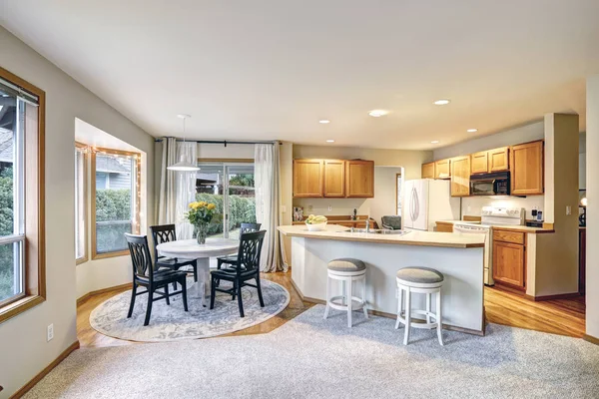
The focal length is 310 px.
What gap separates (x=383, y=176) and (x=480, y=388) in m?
6.19

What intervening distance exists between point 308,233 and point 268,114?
1656 millimetres

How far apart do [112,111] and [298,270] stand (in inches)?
123

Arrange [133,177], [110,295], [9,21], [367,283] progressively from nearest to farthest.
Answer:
[9,21]
[367,283]
[110,295]
[133,177]

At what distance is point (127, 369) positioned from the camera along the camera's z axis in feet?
7.93

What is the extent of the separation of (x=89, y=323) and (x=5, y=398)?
1.43 meters

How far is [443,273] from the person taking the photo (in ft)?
10.4

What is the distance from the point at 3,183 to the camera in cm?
218

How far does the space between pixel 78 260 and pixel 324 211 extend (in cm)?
427

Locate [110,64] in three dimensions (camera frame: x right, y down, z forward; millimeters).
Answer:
(-1562, -1117, 2572)

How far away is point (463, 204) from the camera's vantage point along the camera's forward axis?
20.0 feet

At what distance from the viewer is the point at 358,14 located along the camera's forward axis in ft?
6.17

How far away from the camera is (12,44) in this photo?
207 centimetres

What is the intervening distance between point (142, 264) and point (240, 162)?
2.93 m

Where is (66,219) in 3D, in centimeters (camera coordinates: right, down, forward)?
(-201, 18, 269)

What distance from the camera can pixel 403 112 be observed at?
3.95 metres

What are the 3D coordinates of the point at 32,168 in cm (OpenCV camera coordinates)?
(-196, -23, 229)

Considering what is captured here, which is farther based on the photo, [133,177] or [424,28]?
[133,177]

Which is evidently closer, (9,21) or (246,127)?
(9,21)

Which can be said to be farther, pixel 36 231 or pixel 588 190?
pixel 588 190

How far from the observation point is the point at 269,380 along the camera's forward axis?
227cm

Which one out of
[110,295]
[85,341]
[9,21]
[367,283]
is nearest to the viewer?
[9,21]

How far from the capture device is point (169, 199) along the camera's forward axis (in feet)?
17.8
